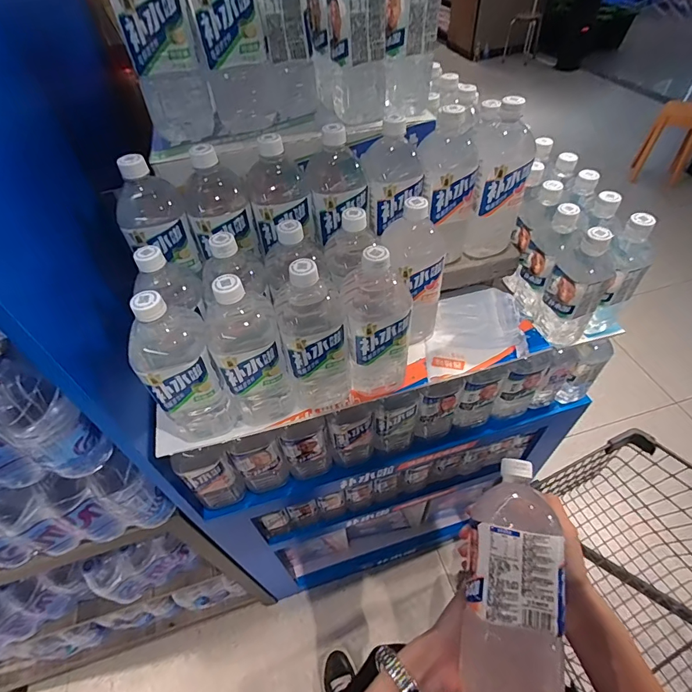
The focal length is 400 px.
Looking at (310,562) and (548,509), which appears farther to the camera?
(310,562)

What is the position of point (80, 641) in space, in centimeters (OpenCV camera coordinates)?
(-72.6, 80.8, 108.3)

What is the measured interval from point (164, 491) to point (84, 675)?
1.115 m

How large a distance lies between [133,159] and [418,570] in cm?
141.5

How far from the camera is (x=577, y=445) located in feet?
4.889

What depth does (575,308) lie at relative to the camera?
0.578 m

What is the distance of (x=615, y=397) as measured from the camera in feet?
5.956

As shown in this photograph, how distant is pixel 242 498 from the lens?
0.725m

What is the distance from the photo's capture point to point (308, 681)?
1.170 m

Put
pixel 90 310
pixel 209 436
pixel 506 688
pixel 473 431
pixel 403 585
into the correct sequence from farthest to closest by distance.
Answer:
pixel 403 585 > pixel 473 431 > pixel 209 436 > pixel 90 310 > pixel 506 688

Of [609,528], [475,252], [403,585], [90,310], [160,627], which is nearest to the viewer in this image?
[90,310]

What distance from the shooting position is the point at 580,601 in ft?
1.225

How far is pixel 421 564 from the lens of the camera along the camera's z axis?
1.355 meters

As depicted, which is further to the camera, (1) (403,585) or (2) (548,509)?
(1) (403,585)

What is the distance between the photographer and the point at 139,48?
45.5cm

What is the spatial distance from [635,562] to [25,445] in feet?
4.082

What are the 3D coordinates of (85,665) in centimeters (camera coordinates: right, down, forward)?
(-77.9, 95.6, 118.5)

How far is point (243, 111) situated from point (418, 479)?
0.783 m

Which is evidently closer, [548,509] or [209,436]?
[548,509]

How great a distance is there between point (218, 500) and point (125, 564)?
31.6cm

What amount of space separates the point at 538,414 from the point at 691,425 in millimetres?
1326

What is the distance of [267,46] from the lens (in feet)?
1.698

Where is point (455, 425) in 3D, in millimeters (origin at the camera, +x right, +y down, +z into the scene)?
(214, 156, 778)
